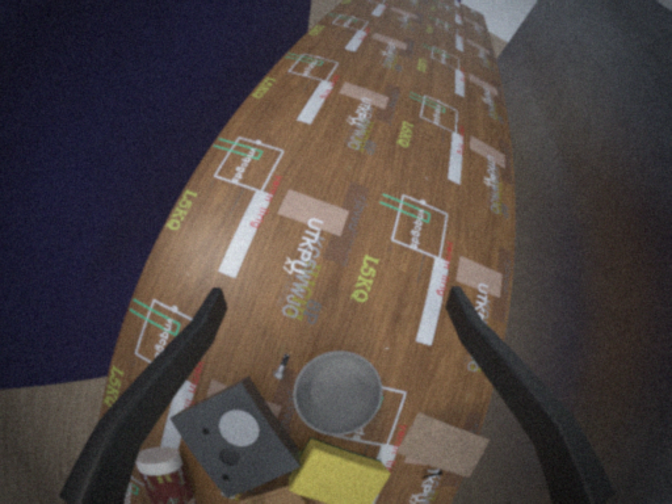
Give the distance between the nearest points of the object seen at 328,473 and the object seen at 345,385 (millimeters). 19
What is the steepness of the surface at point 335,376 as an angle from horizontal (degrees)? 0
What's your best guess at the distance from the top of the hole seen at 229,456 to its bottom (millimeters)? 6
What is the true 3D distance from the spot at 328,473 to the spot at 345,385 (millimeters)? 109
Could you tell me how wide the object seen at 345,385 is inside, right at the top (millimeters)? 93
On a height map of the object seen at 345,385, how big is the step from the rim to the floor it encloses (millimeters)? 24
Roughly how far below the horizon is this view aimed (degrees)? 71
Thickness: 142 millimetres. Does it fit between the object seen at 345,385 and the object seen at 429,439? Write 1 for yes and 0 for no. 0
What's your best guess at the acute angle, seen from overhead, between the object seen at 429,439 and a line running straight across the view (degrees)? 30
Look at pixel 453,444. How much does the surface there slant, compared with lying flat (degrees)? 13
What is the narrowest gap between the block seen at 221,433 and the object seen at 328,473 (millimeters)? 5
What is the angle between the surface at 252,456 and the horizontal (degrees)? 0
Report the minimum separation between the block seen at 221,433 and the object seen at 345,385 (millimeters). 29
